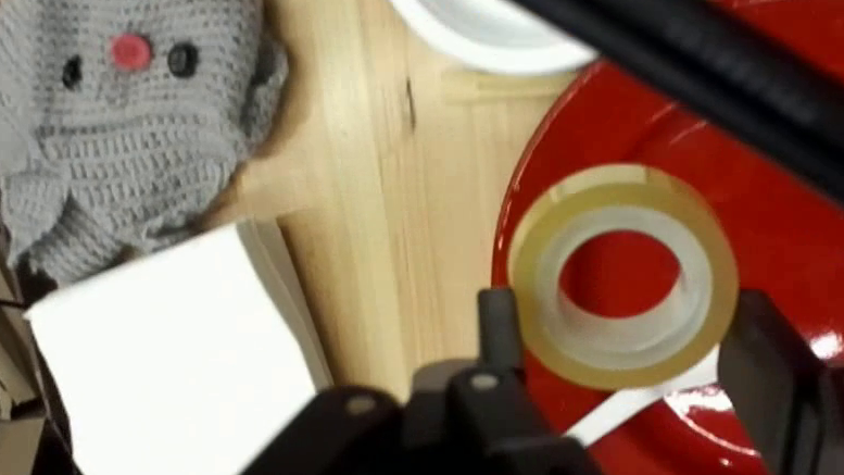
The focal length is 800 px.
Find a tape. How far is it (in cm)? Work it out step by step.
Position in the image: (613, 353)
Edge pixels: (598, 166), (647, 386)
Size in pixels = sqrt((647 - 598)^2 + (386 - 166)^2) = 225 px
Physical size: about 5.0 cm
Depth = focal length * physical size / size in pixels = 800 * 5.0 / 225 = 17.8 cm
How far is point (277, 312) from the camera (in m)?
0.409
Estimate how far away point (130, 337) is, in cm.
44.4
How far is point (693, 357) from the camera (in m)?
0.175
